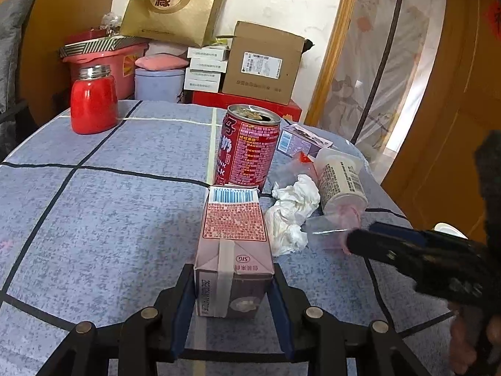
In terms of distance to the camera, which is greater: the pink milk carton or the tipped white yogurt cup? tipped white yogurt cup
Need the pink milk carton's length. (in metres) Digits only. 0.079
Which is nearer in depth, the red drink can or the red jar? red drink can
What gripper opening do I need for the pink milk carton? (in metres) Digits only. 0.035
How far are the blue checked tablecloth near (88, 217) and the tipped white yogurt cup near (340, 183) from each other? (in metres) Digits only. 0.235
